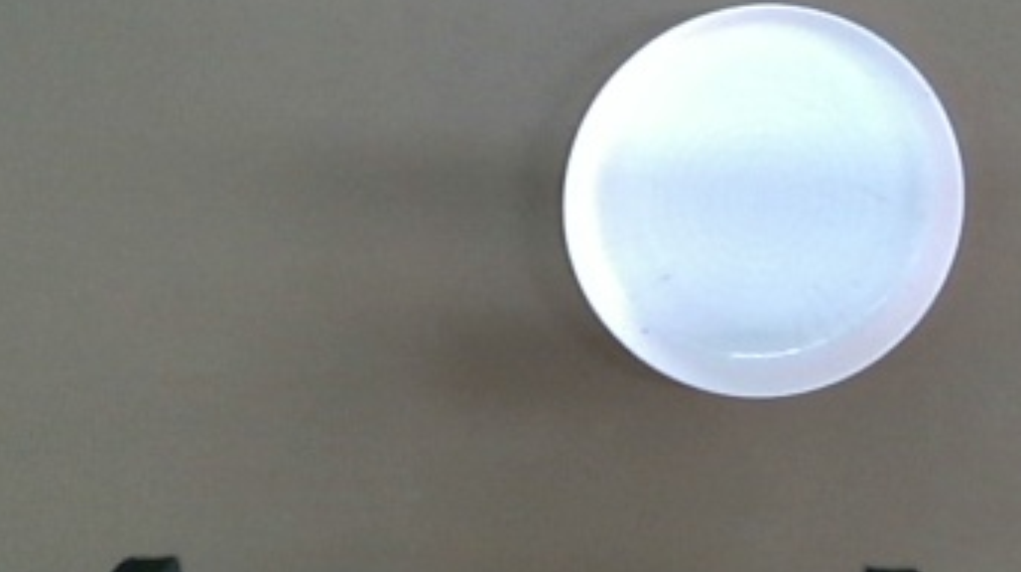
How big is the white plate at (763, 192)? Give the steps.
True size ≈ 18.6 cm
Opposite edges: (564, 201), (962, 201)
Size in the image = 962 - 564 = 398 px
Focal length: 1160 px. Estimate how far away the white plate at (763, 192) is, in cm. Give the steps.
Distance = focal length * true size / size in the image = 1160 * 18.6 / 398 = 54.2 cm
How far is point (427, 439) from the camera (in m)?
0.57
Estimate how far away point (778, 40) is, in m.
0.53
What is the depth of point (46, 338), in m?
0.56
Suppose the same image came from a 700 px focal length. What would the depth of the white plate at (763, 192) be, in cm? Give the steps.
Distance = focal length * true size / size in the image = 700 * 18.6 / 398 = 32.7 cm
